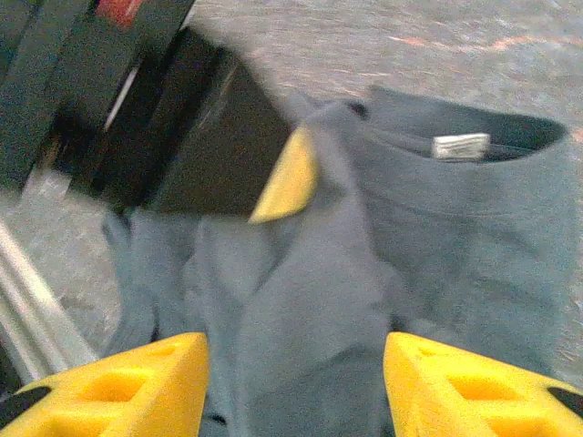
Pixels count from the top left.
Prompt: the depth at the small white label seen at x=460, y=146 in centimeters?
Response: 19.6 centimeters

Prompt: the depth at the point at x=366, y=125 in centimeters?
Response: 21.3 centimeters

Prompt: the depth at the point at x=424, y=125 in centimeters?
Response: 19.7 centimeters

